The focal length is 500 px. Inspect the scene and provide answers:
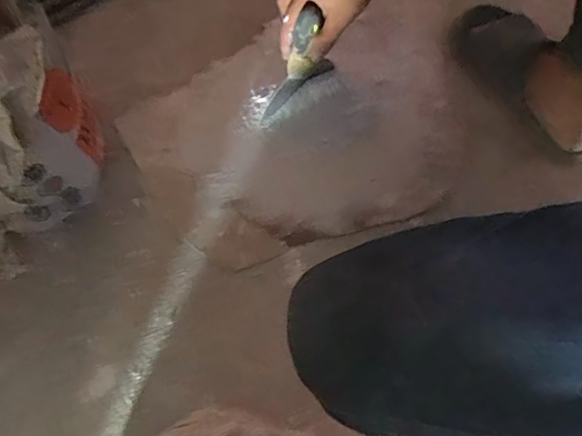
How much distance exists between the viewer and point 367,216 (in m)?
0.686

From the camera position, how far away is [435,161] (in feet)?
2.323

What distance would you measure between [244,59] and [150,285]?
36.8 centimetres

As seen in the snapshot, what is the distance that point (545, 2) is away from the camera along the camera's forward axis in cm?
96.8

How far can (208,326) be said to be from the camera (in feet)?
2.074

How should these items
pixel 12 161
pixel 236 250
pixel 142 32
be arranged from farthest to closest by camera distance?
pixel 142 32 → pixel 236 250 → pixel 12 161

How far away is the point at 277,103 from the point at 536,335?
1.659 ft

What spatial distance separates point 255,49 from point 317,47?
21.6 cm

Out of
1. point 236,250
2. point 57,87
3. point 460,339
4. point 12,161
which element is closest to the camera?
point 460,339

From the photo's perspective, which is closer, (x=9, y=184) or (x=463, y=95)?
(x=9, y=184)

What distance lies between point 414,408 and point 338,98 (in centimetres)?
46.9

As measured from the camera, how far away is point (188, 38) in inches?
35.97

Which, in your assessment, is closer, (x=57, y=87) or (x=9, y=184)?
(x=9, y=184)

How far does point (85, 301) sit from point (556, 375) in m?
0.566

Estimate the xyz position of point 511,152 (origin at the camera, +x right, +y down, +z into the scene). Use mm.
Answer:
(328, -96, 733)

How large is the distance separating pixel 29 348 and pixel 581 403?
2.030ft

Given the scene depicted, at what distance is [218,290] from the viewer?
2.111ft

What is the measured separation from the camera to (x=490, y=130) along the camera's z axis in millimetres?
727

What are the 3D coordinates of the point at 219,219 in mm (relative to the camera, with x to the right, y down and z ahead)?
(-97, 3, 683)

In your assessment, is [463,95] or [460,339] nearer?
[460,339]

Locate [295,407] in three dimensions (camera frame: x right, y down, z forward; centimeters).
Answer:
(0.6, 23.6, 60.8)

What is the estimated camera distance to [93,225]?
26.88 inches

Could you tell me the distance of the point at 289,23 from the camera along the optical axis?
579 mm
